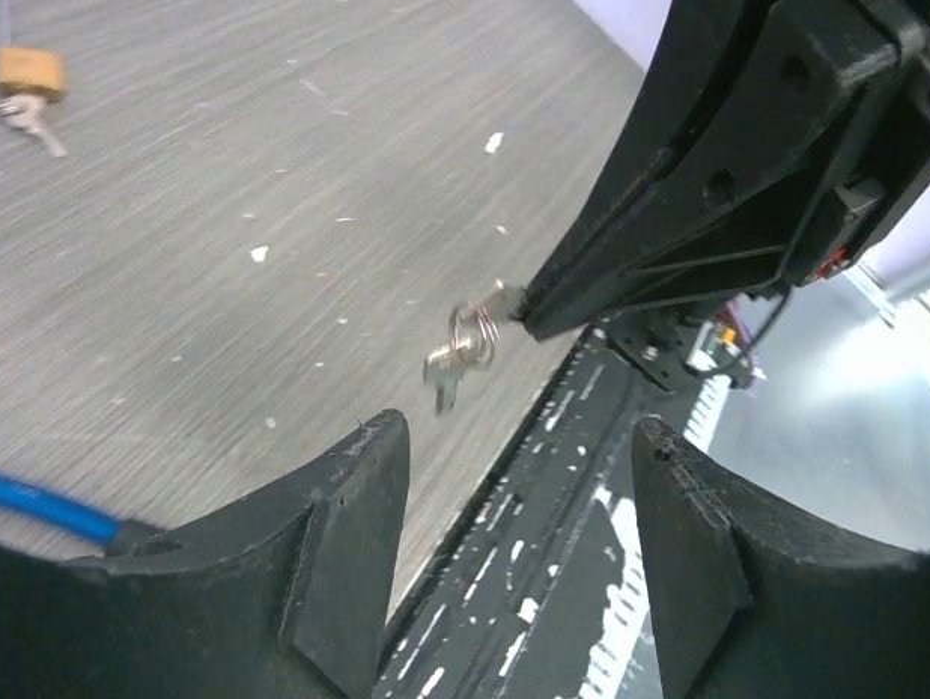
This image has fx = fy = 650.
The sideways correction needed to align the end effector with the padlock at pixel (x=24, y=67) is 0.27 m left.
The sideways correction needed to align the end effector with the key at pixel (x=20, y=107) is 0.27 m left.
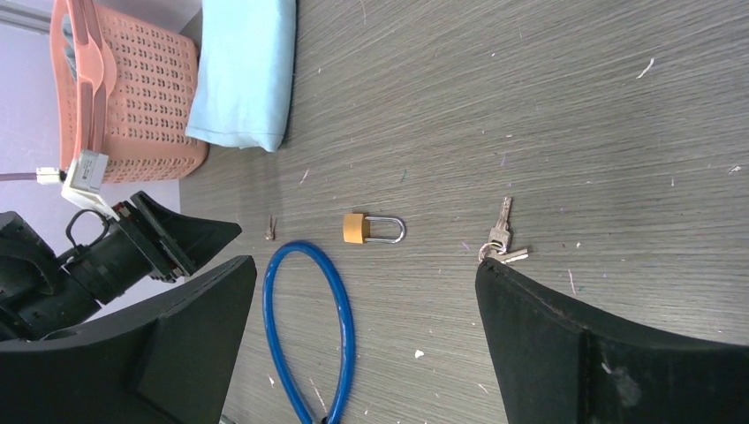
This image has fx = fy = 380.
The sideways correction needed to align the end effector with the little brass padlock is 0.01 m left.
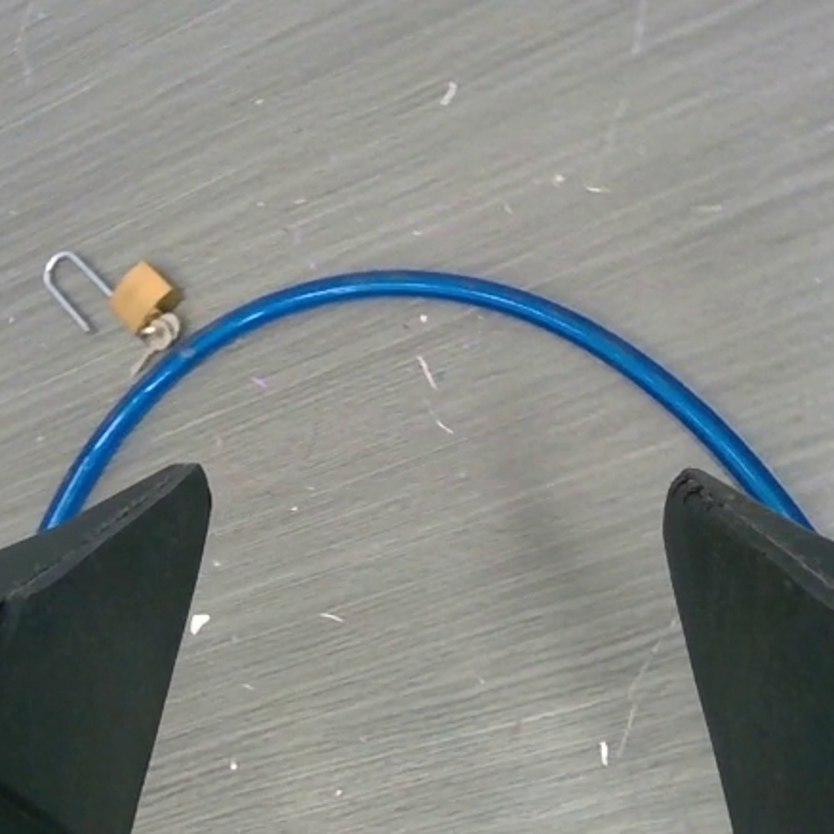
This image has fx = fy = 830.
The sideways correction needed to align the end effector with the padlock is 0.14 m left.
